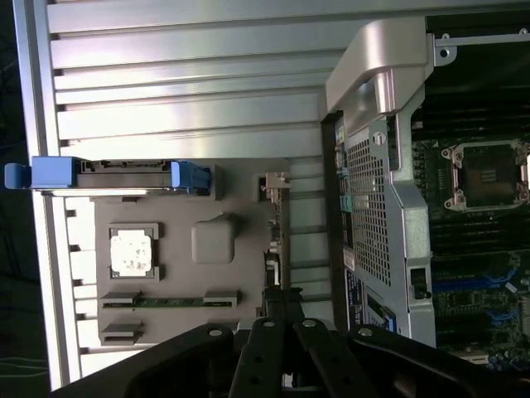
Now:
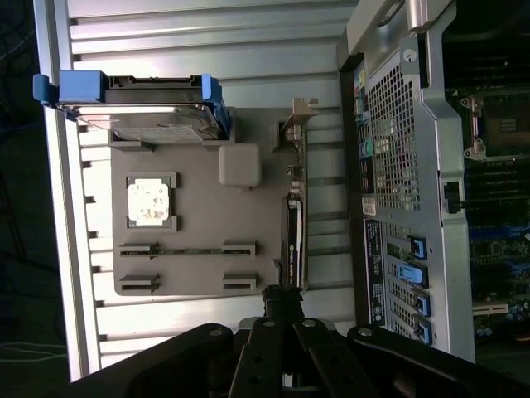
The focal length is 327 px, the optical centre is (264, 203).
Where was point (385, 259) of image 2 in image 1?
[366, 309]
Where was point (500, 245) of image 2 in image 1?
[481, 295]
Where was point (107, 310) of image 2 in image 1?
[91, 357]
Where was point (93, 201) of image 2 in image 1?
[78, 249]
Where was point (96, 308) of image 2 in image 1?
[80, 355]
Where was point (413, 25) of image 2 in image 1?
[381, 110]
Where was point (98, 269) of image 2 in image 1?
[82, 317]
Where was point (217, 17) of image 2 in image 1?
[200, 67]
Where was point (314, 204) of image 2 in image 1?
[296, 252]
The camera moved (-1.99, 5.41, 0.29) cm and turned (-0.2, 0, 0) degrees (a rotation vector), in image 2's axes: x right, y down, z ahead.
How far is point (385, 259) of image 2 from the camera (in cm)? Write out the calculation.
In image 1: (366, 309)
Lens distortion: small
Without the rotation = (366, 309) rotated by (0.2, 0, 0) degrees = (366, 308)
Disparity in y = 308 − 259 = 49 px
Pixels from centre = 308 − 203 = 105 px
Depth = (focal length × move down − pixels from centre × move ahead) ÷ disparity = (327 × 5.41 − 105 × 0.29) ÷ 49 = (1769.07 − 30.45) ÷ 49 = 1738.62 ÷ 49 = 35.5 cm
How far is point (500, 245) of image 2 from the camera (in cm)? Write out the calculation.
In image 1: (481, 295)
Lens distortion: small
Without the rotation = (481, 295) rotated by (0.2, 0, 0) degrees = (481, 294)
Disparity in y = 294 − 245 = 49 px
Pixels from centre = 294 − 203 = 91 px
Depth = (focal length × move down − pixels from centre × move ahead) ÷ disparity = (327 × 5.41 − 91 × 0.29) ÷ 49 = (1769.07 − 26.39) ÷ 49 = 1742.68 ÷ 49 = 35.6 cm
